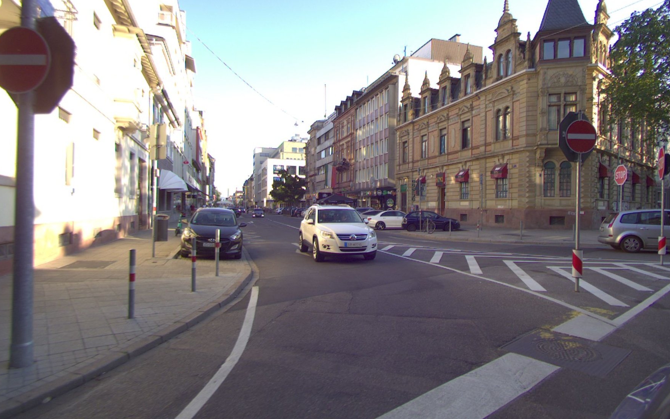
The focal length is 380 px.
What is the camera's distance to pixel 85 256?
9.56m

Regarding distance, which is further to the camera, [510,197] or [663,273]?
[510,197]

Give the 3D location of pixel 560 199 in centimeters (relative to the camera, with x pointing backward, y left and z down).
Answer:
(-2391, -1438, -58)

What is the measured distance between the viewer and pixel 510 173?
84.8ft

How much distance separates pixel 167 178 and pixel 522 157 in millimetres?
23838

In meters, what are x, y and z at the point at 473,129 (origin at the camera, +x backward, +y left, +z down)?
(-29.88, -11.03, -6.09)

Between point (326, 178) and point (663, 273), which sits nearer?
point (663, 273)

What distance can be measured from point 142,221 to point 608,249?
22.2m

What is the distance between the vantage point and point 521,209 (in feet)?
81.3

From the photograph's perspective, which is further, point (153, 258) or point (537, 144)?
point (537, 144)

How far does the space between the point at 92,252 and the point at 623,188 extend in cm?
3338

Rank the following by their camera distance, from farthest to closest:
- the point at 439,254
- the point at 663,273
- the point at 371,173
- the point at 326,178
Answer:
the point at 326,178 → the point at 371,173 → the point at 439,254 → the point at 663,273

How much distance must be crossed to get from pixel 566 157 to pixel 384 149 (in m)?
22.5

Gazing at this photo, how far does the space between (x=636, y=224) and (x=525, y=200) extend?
36.6 ft

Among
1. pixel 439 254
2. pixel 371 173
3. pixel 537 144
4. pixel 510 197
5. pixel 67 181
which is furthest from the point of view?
pixel 371 173

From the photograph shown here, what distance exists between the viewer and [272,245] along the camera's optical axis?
15.1 metres

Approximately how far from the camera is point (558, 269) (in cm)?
899

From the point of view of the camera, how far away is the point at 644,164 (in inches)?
1243

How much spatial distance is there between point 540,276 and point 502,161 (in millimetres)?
20466

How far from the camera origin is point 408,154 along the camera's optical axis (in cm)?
3987

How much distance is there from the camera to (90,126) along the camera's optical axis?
11689 millimetres

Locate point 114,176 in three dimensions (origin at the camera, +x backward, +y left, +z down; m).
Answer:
(-15.11, 8.81, -1.27)

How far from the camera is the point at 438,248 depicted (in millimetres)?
13855
